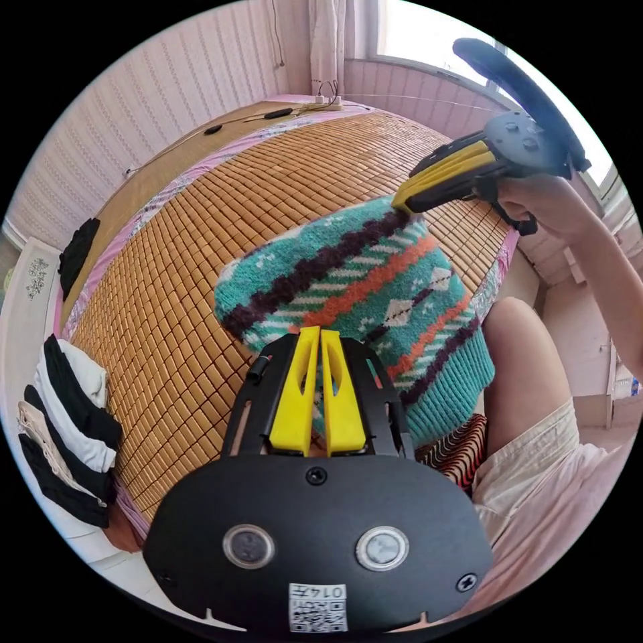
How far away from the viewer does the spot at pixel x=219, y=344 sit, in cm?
45.1 centimetres
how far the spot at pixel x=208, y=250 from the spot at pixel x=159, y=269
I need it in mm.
234 millimetres
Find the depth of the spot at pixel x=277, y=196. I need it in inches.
22.9 inches
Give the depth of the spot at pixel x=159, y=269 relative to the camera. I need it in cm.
52.7 centimetres
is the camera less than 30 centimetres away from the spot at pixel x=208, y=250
No
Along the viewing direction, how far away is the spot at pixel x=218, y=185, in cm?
63.1 centimetres
